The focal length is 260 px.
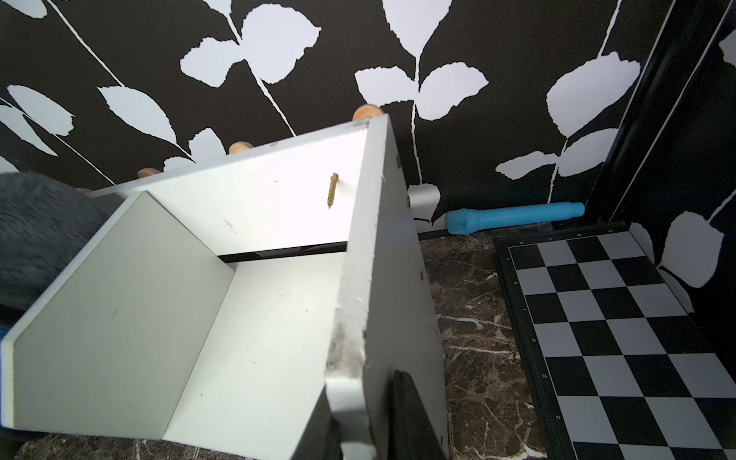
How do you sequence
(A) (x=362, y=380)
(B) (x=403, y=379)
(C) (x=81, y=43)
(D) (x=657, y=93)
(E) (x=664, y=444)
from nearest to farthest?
1. (A) (x=362, y=380)
2. (B) (x=403, y=379)
3. (E) (x=664, y=444)
4. (D) (x=657, y=93)
5. (C) (x=81, y=43)

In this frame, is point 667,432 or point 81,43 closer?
point 667,432

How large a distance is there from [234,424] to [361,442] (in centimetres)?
16.1

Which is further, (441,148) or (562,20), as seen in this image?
(441,148)

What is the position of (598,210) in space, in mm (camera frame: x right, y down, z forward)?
(409, -43, 448)

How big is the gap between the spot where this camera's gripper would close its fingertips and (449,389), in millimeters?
332

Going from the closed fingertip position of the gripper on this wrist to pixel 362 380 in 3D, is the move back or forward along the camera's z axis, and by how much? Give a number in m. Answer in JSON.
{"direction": "back", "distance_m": 0.029}

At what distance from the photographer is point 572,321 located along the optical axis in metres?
0.331

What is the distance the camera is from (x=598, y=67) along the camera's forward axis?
0.316 metres

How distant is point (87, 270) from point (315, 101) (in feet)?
1.021

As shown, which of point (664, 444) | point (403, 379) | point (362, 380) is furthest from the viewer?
point (664, 444)

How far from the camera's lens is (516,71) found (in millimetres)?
326

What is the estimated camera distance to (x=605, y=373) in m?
0.293

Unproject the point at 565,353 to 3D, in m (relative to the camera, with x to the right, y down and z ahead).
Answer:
(0.246, 0.133, 0.315)

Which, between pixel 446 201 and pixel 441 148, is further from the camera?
pixel 446 201

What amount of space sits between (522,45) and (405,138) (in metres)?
0.172

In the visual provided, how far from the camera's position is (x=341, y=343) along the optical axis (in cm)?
7.1

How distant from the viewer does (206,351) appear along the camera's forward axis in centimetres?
22.6

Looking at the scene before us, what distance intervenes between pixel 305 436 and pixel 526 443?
1.203 feet

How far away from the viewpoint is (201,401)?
201 mm

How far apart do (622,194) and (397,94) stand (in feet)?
1.292

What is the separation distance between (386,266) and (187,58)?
1.354 ft

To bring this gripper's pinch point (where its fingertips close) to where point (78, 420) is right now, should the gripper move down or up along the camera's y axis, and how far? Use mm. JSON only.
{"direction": "down", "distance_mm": 48}

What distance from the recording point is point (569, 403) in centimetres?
28.8

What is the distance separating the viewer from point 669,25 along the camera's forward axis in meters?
0.279

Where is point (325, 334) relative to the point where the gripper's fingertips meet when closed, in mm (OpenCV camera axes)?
(-35, 19, 104)

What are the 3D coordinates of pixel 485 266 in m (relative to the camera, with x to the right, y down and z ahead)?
(0.213, 0.050, 0.454)
